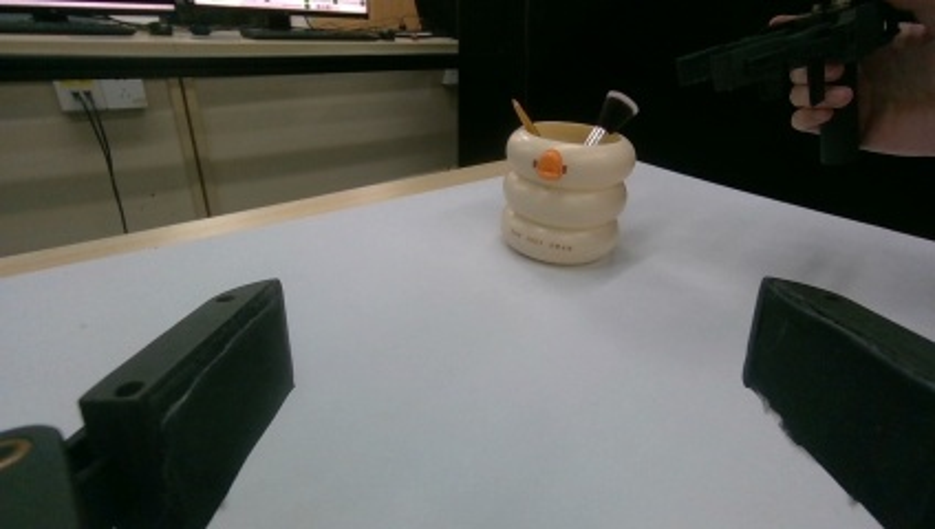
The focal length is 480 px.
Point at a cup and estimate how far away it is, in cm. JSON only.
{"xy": [563, 181], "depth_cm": 35.3}
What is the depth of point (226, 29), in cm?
156.4
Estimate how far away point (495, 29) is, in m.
1.40
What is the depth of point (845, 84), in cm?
34.8
